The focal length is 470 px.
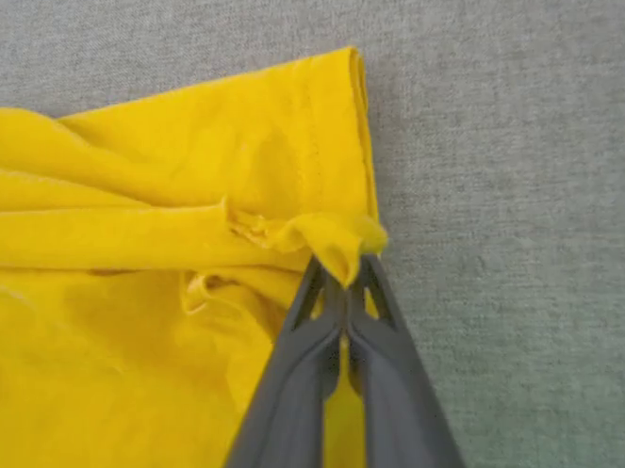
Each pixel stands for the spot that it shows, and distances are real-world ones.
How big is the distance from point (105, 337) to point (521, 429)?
0.10 m

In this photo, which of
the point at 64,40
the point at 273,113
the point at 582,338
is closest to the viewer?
the point at 582,338

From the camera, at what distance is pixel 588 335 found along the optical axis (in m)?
0.10

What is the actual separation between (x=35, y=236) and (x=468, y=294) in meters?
0.11

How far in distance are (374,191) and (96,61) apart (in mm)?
112

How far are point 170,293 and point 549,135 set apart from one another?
105mm

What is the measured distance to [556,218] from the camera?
106 millimetres

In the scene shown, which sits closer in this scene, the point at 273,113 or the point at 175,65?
the point at 273,113

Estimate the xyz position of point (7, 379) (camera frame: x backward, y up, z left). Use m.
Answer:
(-0.141, -0.042, 0.088)

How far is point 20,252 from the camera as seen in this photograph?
0.13 meters

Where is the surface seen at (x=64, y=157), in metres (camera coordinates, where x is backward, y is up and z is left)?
(-0.141, 0.023, 0.074)

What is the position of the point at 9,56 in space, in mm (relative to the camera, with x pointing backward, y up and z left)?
(-179, 68, 116)

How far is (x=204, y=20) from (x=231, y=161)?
6.2 centimetres

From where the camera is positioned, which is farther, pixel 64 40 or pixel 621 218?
pixel 64 40

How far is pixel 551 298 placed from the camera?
4.08 inches

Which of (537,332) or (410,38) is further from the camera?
(410,38)

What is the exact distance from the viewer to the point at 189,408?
0.12 metres

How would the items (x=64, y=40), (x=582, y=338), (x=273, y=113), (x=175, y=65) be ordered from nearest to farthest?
(x=582, y=338) → (x=273, y=113) → (x=175, y=65) → (x=64, y=40)

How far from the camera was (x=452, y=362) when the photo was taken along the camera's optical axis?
109 mm

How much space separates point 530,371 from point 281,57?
0.11 metres

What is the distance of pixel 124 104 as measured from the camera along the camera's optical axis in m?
0.14

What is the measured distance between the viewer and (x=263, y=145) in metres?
0.12

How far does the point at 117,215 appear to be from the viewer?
121 mm
